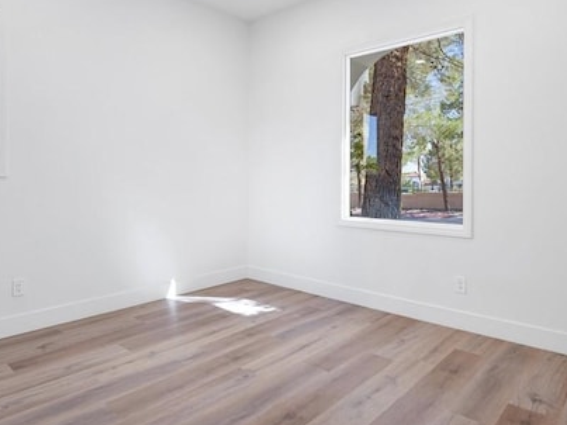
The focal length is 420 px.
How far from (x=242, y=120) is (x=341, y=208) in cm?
158

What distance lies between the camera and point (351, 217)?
3.90 m

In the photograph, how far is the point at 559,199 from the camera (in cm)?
261

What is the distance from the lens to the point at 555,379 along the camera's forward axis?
2348 mm

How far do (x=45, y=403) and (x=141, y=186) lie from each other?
1.96 meters

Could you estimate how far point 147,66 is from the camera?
3.75 metres

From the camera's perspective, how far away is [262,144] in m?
4.54

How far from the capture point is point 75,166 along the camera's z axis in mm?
3366

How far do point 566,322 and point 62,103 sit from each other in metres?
3.85

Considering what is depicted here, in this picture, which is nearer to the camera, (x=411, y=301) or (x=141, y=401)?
(x=141, y=401)

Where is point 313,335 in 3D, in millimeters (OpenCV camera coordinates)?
(217, 869, 3075)

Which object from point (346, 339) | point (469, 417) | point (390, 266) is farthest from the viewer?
point (390, 266)

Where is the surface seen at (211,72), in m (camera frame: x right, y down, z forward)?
(-0.73, -1.44, 4.27)

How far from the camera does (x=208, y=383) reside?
2.41 metres

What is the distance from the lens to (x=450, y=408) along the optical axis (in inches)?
82.3

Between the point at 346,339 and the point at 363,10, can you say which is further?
the point at 363,10

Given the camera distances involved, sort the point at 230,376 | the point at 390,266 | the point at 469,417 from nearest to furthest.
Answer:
the point at 469,417, the point at 230,376, the point at 390,266

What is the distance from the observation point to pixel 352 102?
3833 mm

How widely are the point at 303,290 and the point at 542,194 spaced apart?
7.58 feet

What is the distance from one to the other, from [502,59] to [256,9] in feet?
8.29

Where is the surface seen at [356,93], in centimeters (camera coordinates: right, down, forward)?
(68, -111, 381)

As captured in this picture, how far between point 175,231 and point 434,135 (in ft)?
8.20

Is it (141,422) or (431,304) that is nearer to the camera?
(141,422)
